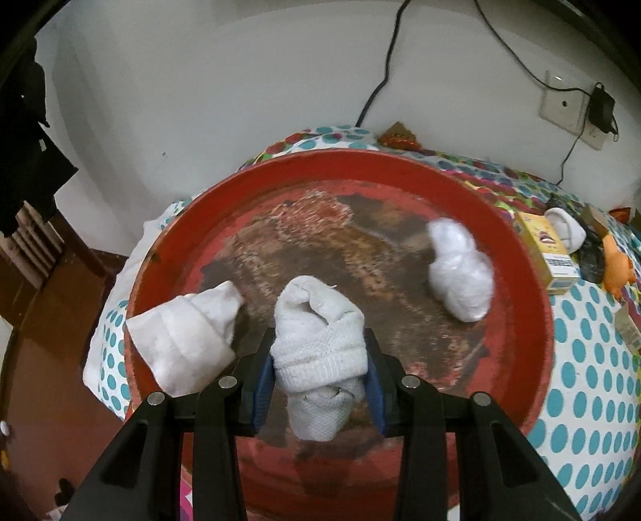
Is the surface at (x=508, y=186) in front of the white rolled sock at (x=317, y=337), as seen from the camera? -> Nope.
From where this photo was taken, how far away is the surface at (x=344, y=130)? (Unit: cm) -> It's about 32 cm away.
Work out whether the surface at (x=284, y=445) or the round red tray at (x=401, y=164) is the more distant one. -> The round red tray at (x=401, y=164).
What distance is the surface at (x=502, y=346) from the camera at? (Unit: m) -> 0.14 m from the camera.
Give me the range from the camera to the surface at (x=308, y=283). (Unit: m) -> The camera is 0.12 m from the surface at (x=308, y=283).
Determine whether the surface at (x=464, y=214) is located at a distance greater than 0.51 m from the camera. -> Nope.
